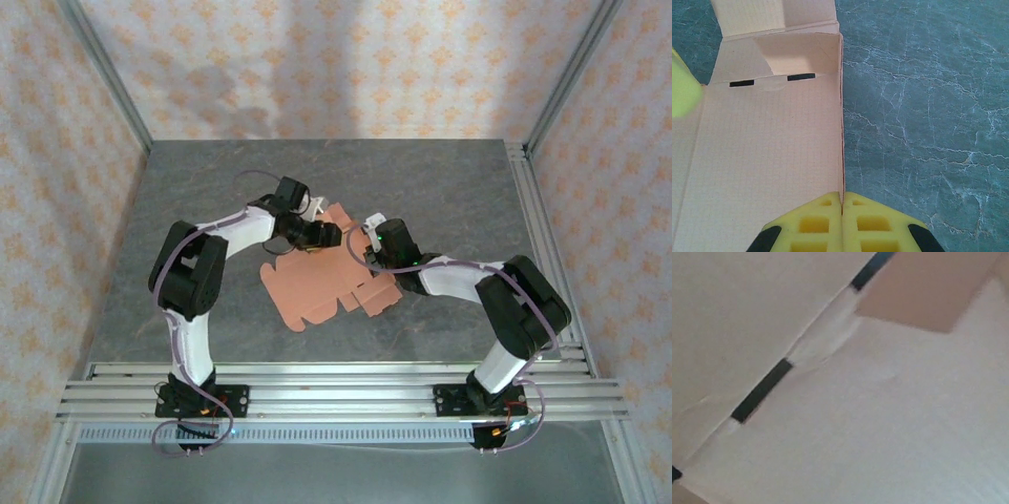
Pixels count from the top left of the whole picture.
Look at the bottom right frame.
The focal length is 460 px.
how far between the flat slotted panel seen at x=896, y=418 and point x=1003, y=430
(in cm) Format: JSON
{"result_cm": 5}
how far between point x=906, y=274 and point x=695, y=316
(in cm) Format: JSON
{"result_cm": 5}
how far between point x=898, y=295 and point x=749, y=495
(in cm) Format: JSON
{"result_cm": 7}
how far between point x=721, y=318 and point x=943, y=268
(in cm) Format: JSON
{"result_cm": 5}
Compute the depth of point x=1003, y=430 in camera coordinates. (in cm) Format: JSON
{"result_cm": 17}
